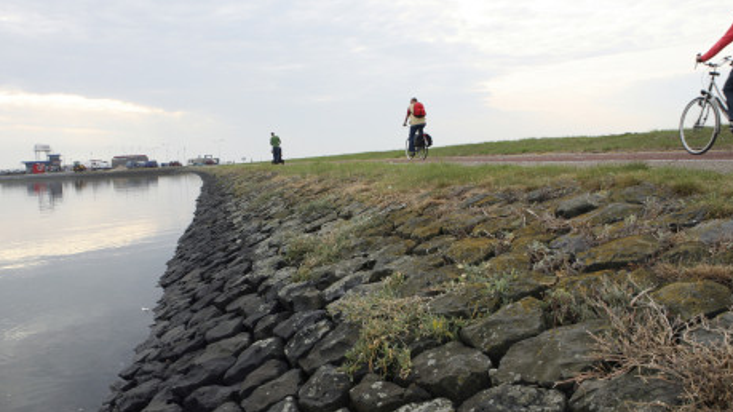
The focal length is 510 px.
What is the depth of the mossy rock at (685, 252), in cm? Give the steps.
Edge pixels: (661, 259), (709, 251)
True size ≈ 37.6 cm
Apparent size = √((709 - 661)² + (259 - 251)²) = 49 px
Distance from the camera = focal length · true size / apparent size = 510 · 37.6 / 49 = 391.3 cm
